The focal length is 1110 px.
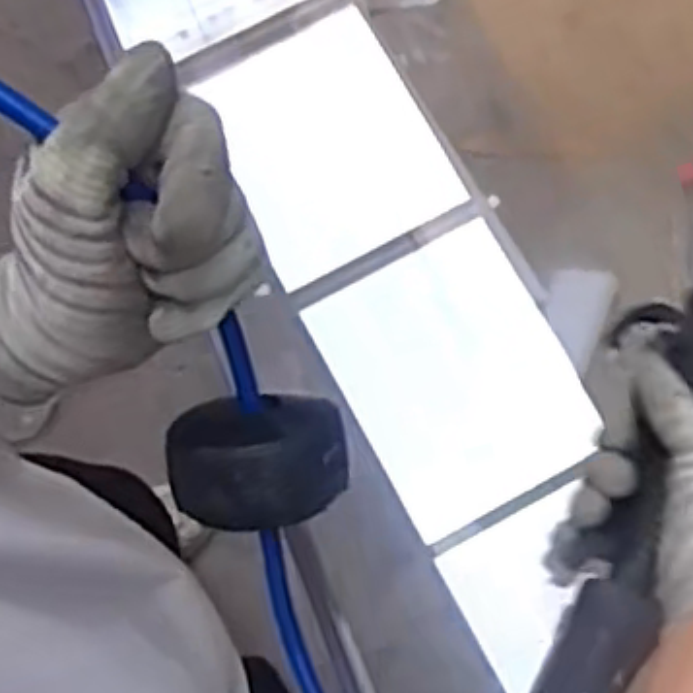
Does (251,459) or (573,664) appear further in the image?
(573,664)

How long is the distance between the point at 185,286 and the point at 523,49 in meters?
1.430

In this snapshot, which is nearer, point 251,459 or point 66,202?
point 66,202

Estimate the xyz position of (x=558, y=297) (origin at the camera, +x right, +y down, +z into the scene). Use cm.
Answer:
(29.5, -6.8, 152.8)

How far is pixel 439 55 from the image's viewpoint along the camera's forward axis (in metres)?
1.669

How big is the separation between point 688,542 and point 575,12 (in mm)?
1423

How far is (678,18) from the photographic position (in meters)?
1.719

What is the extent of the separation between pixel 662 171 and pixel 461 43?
357 millimetres

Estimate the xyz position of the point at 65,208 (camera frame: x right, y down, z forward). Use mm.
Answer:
(-85, -42, 353)

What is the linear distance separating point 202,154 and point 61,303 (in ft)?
0.220

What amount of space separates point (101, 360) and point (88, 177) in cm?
6.9

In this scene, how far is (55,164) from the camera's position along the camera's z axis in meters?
0.352

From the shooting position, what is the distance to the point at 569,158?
1.630 m

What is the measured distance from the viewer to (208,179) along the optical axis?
1.166ft

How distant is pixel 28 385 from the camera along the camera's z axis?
40.0 centimetres

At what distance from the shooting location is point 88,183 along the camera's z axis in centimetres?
35.2

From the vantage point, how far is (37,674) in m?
0.343

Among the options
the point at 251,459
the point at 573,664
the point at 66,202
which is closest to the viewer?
the point at 66,202

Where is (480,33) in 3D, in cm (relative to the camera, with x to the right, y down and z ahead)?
(20.1, -46.5, 166.0)

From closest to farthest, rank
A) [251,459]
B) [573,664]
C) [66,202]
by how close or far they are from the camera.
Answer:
[66,202]
[251,459]
[573,664]

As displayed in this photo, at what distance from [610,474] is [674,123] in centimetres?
127.4

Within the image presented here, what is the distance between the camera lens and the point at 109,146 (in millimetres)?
350
